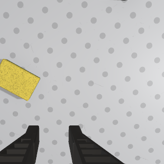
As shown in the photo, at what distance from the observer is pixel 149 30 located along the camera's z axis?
0.369m

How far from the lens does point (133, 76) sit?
1.223 ft

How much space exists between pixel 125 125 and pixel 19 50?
31.4cm

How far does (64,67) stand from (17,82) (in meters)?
0.113

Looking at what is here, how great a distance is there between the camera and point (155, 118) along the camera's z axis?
39.4 centimetres

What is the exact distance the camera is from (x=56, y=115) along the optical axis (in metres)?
0.345

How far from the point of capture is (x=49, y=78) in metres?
0.334

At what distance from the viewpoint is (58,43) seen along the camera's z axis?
33.2 centimetres

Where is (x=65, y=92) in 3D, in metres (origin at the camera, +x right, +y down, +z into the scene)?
(-0.040, 0.026, 0.345)

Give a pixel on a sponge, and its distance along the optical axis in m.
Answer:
(15, 79), 0.296 m

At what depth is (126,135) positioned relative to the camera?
1.261ft

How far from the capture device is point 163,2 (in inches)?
14.54

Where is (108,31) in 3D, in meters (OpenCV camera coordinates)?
(0.056, -0.110, 0.352)
